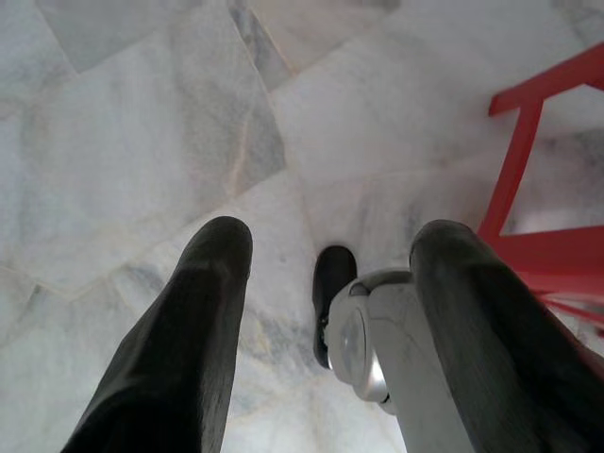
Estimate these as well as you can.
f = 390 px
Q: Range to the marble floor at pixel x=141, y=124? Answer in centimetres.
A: 64.7
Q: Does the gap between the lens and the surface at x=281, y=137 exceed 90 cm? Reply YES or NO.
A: NO
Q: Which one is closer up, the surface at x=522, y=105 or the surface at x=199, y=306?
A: surface at x=199, y=306
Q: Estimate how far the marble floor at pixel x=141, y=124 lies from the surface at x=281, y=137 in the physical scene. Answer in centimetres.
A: 24.5
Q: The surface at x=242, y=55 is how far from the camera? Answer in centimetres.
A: 64.9
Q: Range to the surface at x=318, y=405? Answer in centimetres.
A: 62.8
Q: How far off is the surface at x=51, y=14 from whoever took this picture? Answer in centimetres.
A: 65.7
